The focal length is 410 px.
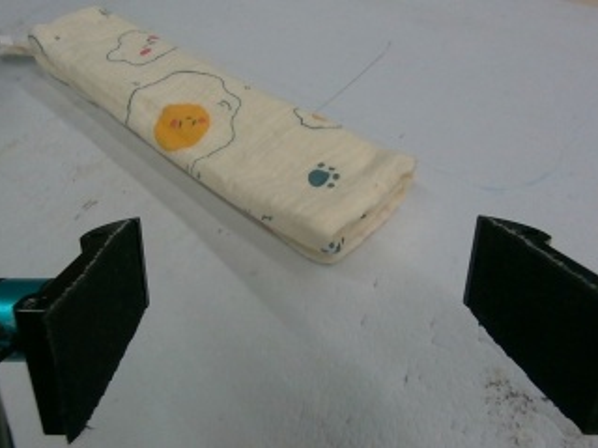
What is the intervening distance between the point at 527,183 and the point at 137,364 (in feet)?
0.678

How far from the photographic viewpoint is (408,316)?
0.577 ft

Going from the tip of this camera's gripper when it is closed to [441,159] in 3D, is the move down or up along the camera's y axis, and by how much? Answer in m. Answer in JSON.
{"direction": "up", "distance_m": 0.042}

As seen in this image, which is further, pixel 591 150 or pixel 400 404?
pixel 591 150

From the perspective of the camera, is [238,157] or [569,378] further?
[238,157]

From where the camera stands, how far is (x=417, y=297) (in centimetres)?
18.1

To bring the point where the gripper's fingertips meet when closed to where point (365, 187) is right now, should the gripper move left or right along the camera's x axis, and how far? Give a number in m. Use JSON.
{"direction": "right", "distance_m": 0.030}

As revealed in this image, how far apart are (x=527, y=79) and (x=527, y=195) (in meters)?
0.098

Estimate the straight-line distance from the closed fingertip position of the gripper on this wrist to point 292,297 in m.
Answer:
0.076

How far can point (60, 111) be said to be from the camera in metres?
0.282

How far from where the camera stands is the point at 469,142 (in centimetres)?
23.5

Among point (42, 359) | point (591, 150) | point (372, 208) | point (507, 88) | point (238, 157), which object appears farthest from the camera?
point (507, 88)

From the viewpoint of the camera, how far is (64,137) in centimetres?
26.3

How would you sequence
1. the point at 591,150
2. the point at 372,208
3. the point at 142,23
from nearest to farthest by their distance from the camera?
the point at 372,208 < the point at 591,150 < the point at 142,23

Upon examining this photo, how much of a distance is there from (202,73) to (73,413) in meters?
0.221

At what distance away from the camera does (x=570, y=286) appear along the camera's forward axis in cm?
7.6

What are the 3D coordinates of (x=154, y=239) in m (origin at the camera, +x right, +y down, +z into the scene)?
(-0.076, 0.008, 0.207)

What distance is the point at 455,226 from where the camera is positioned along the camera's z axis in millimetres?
202

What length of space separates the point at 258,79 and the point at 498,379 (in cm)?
23.0

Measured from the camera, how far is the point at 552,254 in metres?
0.081

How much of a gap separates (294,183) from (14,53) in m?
0.312

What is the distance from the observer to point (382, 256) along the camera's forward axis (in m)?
0.194

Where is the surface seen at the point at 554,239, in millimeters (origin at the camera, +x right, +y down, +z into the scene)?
(115, 7, 195)

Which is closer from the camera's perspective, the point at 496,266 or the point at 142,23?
the point at 496,266

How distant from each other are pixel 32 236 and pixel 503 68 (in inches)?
12.05

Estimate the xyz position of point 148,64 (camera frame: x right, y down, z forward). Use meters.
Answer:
(-0.100, -0.106, 0.261)

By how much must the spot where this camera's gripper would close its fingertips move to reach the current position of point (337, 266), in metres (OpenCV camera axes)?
(0.019, 0.013, 0.080)
